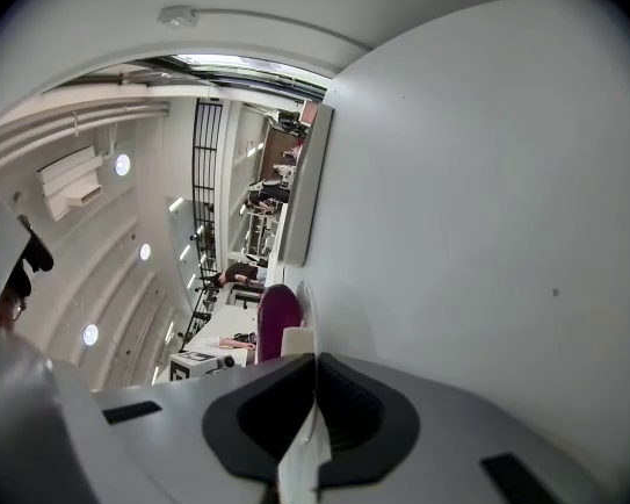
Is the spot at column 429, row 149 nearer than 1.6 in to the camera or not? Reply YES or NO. NO
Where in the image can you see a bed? I don't see the bed anywhere in the frame.
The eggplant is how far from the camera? 6 in
